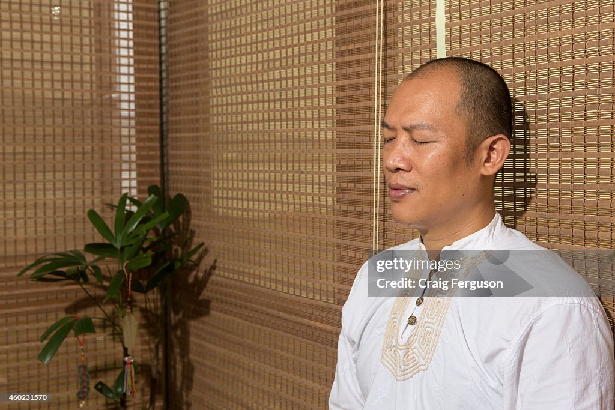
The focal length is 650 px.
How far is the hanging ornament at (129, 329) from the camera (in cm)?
241.2
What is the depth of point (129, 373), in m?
2.43
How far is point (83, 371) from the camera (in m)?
2.42
